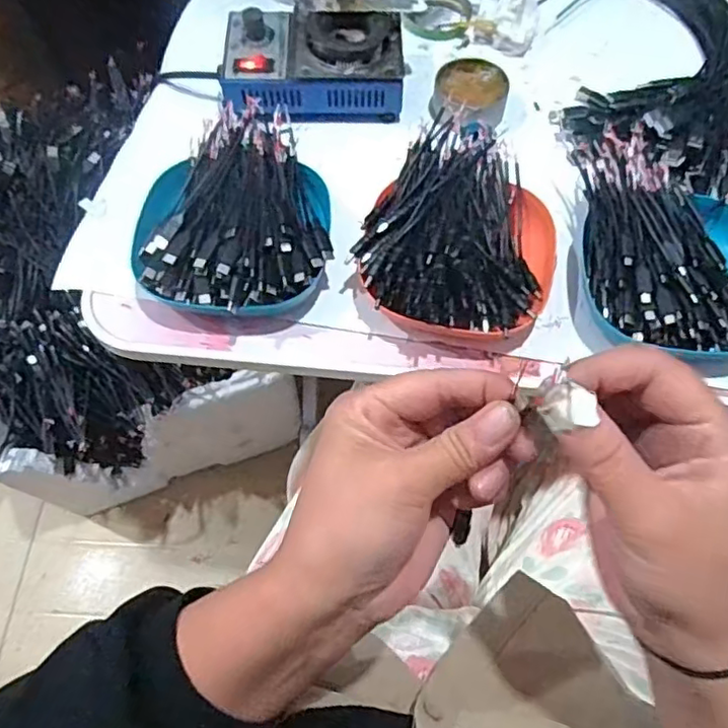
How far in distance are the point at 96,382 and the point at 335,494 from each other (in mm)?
587

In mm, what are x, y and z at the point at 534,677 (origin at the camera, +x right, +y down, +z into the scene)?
(101, 184, 355)

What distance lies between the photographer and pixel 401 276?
42.2cm

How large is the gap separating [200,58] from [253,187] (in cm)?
24.1

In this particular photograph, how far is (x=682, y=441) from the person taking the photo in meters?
0.230

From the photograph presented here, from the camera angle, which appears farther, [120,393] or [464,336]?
[120,393]

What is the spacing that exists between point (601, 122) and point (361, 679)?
0.478 metres

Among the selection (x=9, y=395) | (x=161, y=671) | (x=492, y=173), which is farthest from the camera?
(x=9, y=395)

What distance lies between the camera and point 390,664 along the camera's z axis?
0.368 meters

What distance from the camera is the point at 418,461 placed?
9.53 inches

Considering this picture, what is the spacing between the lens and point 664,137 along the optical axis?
49.5 cm

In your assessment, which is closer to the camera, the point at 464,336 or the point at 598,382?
the point at 598,382

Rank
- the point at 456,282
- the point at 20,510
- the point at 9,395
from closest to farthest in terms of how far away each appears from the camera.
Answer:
1. the point at 456,282
2. the point at 9,395
3. the point at 20,510

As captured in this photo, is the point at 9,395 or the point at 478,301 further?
the point at 9,395

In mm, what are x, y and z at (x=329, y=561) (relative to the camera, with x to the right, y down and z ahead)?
(-13, 76, 239)

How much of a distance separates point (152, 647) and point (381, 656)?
0.141 meters

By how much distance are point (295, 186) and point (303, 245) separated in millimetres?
54

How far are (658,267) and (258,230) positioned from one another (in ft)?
0.905

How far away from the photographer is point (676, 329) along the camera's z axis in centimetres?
40.7

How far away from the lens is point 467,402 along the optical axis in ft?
0.837

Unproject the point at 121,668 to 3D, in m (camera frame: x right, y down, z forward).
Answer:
(-0.111, 0.141, 0.289)

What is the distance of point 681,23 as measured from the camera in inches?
23.41

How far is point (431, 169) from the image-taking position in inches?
18.16
